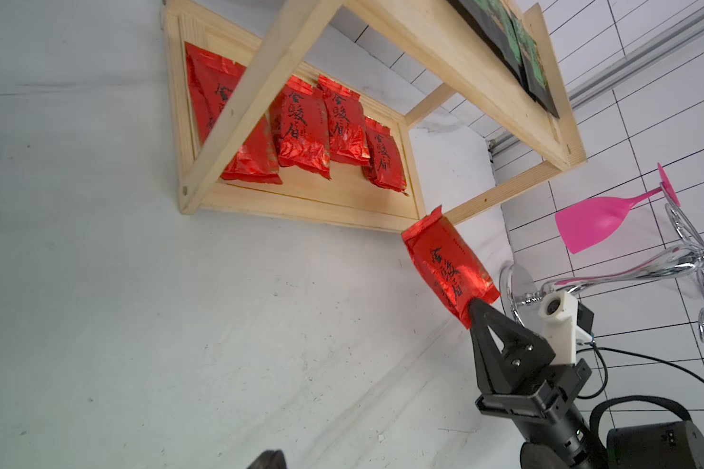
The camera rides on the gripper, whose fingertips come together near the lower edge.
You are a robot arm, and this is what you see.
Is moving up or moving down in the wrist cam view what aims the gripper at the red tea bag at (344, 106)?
up
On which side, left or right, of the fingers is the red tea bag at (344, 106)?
left
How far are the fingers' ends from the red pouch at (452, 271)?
0.208 meters
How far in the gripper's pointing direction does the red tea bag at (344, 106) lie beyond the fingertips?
0.336 meters
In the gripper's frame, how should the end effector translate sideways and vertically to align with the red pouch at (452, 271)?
right 0.051 meters; down 0.036 meters
